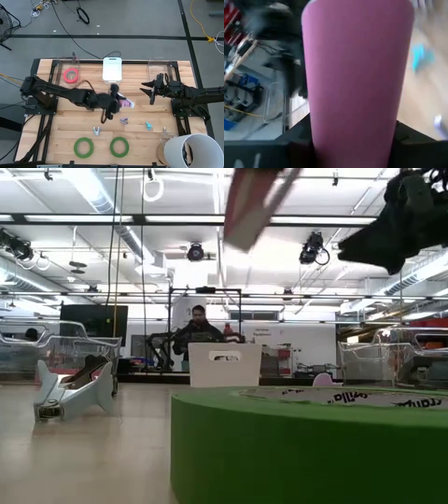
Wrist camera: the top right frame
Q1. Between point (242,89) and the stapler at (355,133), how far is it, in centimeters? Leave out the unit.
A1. 331.8

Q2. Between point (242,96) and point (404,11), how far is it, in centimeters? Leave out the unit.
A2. 324.9

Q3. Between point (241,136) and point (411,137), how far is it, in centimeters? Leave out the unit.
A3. 359.4

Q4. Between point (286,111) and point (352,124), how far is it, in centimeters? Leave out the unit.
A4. 59.5

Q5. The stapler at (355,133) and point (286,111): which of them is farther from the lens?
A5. point (286,111)

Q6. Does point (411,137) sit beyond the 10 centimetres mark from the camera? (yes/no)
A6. No

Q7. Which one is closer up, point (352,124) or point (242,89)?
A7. point (352,124)

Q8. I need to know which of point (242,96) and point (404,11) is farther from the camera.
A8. point (242,96)

